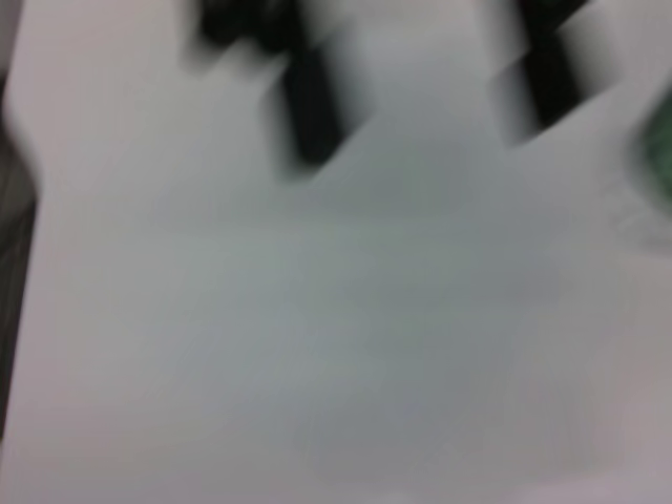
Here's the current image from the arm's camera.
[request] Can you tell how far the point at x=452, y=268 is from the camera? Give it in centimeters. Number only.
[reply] 27.3
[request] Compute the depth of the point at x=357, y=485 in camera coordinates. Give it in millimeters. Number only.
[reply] 235
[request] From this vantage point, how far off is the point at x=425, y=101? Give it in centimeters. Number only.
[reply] 31.3
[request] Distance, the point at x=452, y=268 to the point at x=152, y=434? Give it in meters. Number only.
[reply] 0.138
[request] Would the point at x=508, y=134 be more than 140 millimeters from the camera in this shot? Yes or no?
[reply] yes
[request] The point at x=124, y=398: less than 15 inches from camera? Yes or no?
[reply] yes
